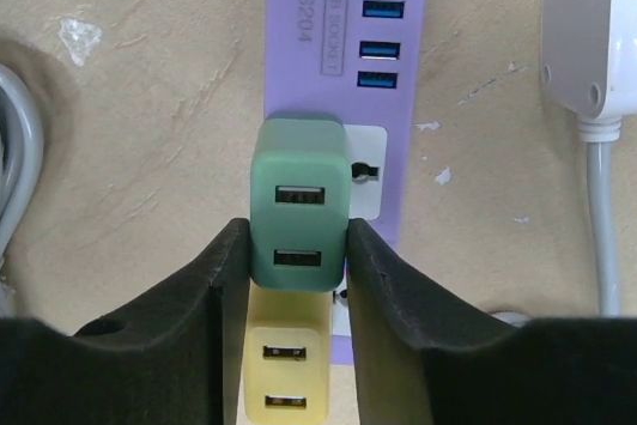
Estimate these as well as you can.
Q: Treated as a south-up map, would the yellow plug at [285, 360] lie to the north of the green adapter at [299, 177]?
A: yes
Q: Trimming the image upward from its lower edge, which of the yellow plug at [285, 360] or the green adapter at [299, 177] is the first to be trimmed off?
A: the yellow plug
